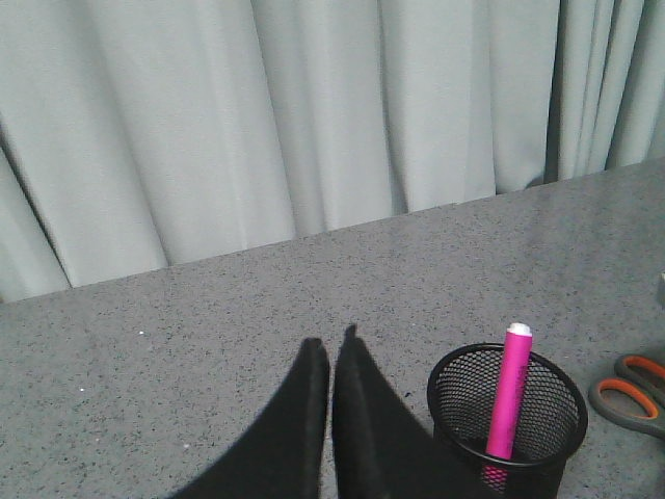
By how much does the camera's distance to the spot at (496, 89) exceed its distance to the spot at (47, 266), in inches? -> It's 4 inches deeper.
